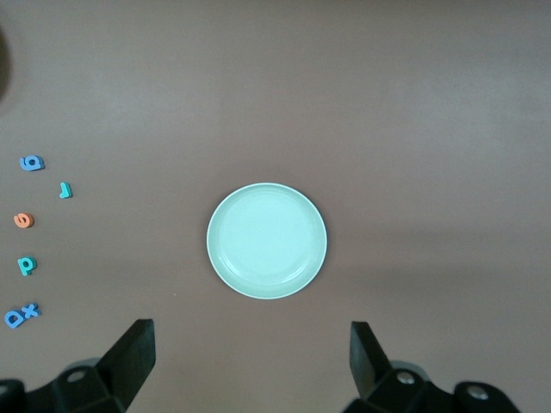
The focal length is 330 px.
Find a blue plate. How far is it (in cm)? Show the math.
Pixel: (267, 234)
Opposite edges: (207, 241), (326, 241)
Size in the image = 326 − 207 = 119 px
True size ≈ 19.8 cm
Depth = focal length × true size / size in the image = 330 × 19.8 / 119 = 54.9 cm
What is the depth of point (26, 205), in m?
0.57
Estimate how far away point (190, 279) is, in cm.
58.9
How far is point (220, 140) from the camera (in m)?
0.55
